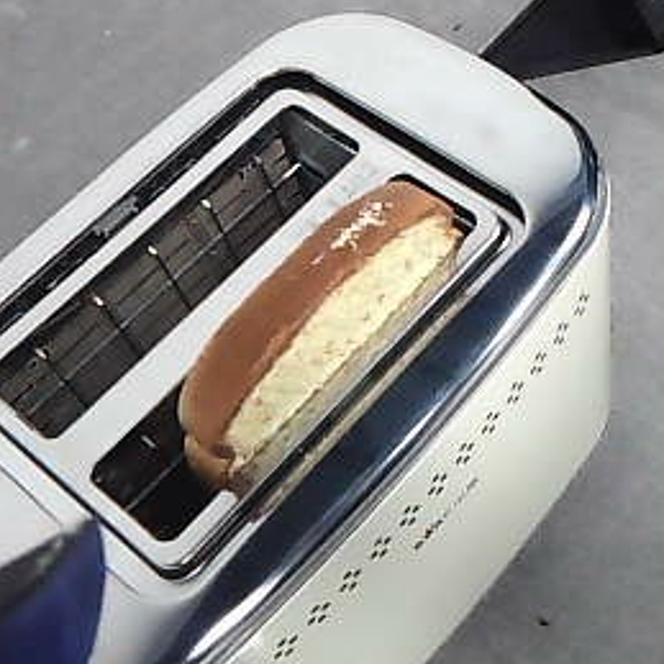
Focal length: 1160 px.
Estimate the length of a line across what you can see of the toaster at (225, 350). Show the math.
True size ≈ 21.5 cm
Endpoints: (64, 206), (488, 586)
Size in pixels = √((488 − 64)² + (586 − 206)²) = 569 px
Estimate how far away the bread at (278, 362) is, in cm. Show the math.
True size ≈ 10.1 cm
Endpoints: (188, 463), (430, 194)
Size in pixels = √((430 − 188)² + (463 − 194)²) = 362 px
Distance from the camera = focal length × true size / size in pixels = 1160 × 10.1 / 362 = 32.4 cm
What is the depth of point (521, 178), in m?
0.383
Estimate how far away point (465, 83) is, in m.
0.409
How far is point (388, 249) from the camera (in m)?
0.326
